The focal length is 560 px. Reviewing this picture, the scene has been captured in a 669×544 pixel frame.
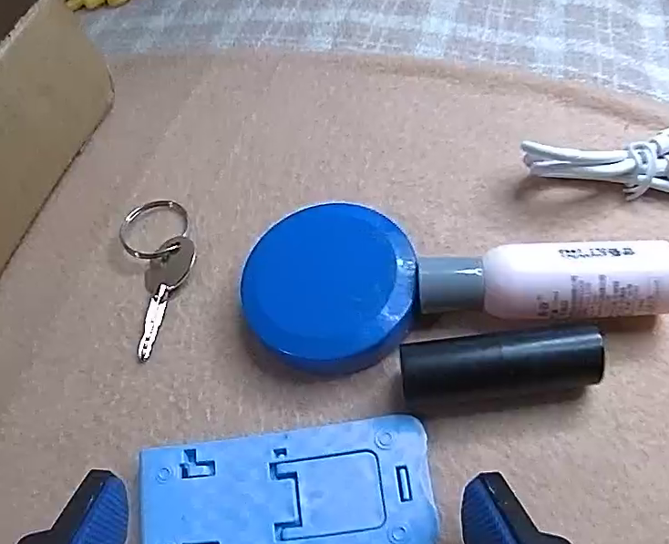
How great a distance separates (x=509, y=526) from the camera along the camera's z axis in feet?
0.294

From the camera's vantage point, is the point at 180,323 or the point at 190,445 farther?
the point at 180,323

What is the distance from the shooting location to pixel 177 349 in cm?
16.5

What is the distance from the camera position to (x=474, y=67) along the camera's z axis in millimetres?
205

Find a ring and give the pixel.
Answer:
[163,273]

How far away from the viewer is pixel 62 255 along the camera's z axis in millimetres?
195

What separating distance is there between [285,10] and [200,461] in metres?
0.209

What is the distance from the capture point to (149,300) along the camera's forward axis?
17.7cm

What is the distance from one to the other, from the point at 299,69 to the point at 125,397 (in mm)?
144

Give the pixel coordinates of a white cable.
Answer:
(628, 164)

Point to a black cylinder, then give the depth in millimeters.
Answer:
[505,366], 131 millimeters

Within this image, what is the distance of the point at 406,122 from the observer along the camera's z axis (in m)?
0.195

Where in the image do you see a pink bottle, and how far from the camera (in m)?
(573, 287), 0.134 m

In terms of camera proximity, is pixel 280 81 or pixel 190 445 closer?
pixel 190 445

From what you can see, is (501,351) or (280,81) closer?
(501,351)

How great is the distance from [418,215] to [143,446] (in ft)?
0.356

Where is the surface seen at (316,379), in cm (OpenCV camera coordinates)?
(-0.5, 2.9, 15.2)

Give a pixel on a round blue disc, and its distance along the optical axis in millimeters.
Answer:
(332, 301), 149 millimeters

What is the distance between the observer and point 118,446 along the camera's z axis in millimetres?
152

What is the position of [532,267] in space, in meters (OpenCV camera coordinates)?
(0.050, -0.002, 0.137)

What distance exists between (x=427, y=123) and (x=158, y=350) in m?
0.119

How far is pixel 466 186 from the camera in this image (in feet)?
0.579

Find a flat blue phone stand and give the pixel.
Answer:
[291, 501]
